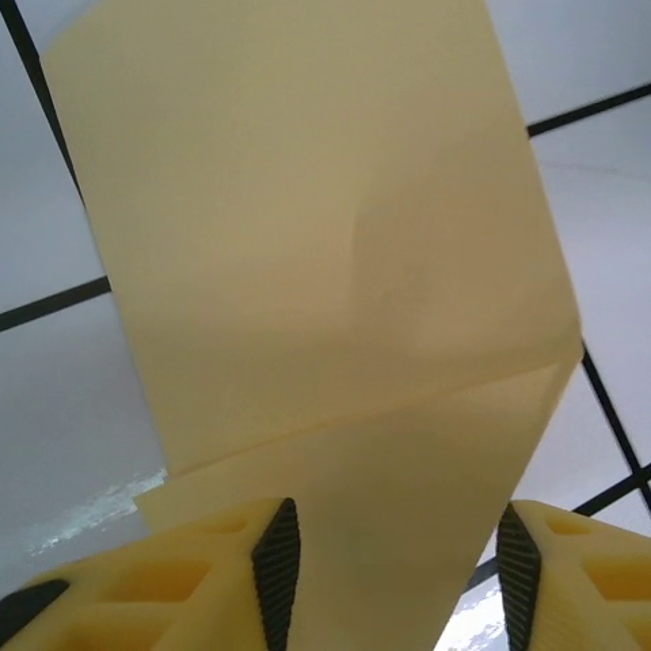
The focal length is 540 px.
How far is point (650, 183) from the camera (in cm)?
16.0
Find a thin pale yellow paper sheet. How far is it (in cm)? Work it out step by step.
Position in the image: (307, 172)
Endpoints: (133, 353), (562, 258)
Apparent size = √((562 - 133)² + (353 - 258)²) = 439 px
True size ≈ 11.3 cm
Distance = focal length × true size / apparent size = 540 × 11.3 / 439 = 13.9 cm
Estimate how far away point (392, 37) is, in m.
0.15
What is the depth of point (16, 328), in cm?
11.7
